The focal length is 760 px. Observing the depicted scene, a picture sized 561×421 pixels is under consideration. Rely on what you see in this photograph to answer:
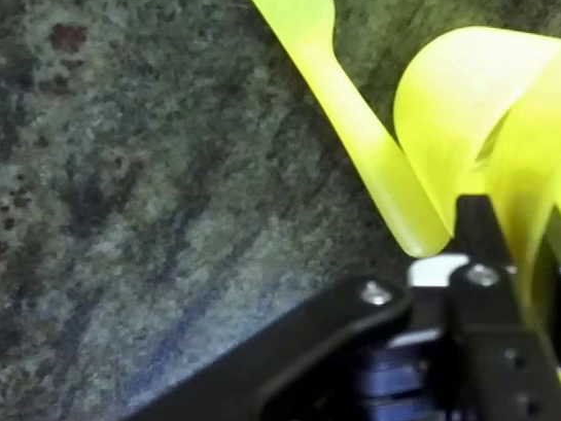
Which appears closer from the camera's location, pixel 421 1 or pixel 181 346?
pixel 421 1

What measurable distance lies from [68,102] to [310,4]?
3.26 inches

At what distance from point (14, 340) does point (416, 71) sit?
0.167 m

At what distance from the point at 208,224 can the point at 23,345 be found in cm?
7.6

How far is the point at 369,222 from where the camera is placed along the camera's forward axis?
287 millimetres

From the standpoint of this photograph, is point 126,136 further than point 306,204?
No

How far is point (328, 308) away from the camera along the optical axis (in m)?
0.118

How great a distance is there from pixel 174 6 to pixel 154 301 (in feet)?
0.350

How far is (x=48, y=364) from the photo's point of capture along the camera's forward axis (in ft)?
0.934

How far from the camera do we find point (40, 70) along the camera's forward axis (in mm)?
240

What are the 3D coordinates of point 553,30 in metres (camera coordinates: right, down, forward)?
(0.101, -0.067, 0.268)

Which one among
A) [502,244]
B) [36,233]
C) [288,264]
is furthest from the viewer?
[288,264]

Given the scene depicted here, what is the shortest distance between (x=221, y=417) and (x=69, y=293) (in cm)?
19.0

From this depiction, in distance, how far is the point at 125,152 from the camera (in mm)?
256

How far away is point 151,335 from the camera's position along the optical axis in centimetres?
28.8

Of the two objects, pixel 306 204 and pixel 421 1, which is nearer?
pixel 421 1

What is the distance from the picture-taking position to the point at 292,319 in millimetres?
116

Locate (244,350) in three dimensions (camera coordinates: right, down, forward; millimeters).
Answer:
(-5, 20, 109)

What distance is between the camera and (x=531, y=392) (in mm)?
89

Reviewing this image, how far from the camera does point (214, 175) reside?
266 mm

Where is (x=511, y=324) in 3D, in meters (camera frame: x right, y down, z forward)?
(0.033, 0.016, 0.106)

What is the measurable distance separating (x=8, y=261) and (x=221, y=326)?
7.8 cm

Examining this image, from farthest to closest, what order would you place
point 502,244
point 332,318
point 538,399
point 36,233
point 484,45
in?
point 36,233
point 484,45
point 502,244
point 332,318
point 538,399
